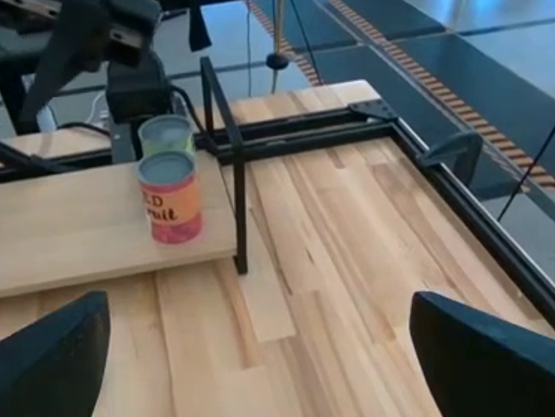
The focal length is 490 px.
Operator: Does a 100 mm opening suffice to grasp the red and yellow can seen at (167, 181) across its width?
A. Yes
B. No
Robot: A
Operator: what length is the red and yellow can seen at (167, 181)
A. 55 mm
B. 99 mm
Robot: B
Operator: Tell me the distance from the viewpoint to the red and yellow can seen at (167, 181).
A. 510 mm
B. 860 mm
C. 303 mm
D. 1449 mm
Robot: A
